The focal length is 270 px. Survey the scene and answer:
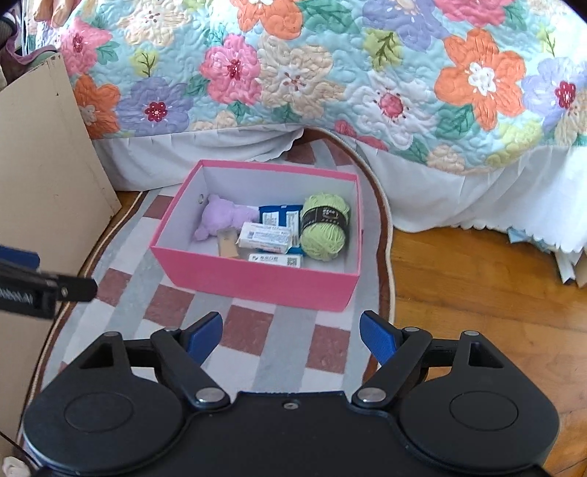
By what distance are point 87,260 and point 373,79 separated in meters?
0.599

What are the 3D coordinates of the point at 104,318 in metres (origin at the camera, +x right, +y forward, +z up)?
(-0.300, 0.364, -0.104)

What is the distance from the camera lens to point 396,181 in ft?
1.431

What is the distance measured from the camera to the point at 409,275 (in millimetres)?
444

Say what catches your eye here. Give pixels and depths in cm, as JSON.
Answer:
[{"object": "quilt", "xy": [331, 73], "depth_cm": 33.6}, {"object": "tan bottle", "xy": [227, 247], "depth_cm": 42.9}, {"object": "white carton", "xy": [266, 237], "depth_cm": 41.8}, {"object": "blue packet", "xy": [277, 215], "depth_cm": 48.6}, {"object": "purple plush", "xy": [221, 220], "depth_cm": 46.0}]

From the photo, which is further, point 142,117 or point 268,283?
point 142,117

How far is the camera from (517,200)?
1.328 feet

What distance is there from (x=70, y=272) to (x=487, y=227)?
871 mm

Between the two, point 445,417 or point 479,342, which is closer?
point 445,417

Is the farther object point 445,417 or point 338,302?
point 338,302

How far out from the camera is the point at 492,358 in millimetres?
65

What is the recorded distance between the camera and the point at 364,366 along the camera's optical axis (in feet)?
1.132

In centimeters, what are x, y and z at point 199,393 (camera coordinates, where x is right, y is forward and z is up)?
(-2.1, 5.6, -3.3)

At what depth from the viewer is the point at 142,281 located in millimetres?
410

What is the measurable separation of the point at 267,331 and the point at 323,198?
0.752 feet

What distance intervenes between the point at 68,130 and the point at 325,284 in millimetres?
502

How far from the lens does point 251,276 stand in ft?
1.170

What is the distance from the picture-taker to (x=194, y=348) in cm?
9.6
